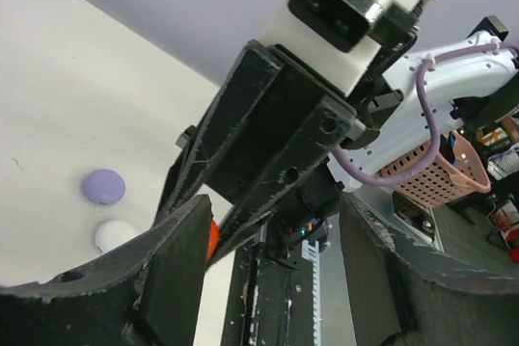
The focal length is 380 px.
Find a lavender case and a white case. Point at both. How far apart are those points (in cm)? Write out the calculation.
Lavender case: pixel (104, 185), depth: about 47.2 cm
White case: pixel (114, 234), depth: about 44.5 cm
Gap across the image: about 6.1 cm
Depth gap = 47.2 - 44.5 = 2.7 cm
Total distance = sqrt(gap across the image^2 + depth gap^2) = sqrt(6.1^2 + 2.7^2) = 6.7 cm
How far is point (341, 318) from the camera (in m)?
0.630
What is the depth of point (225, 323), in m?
0.494
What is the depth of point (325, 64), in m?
0.204
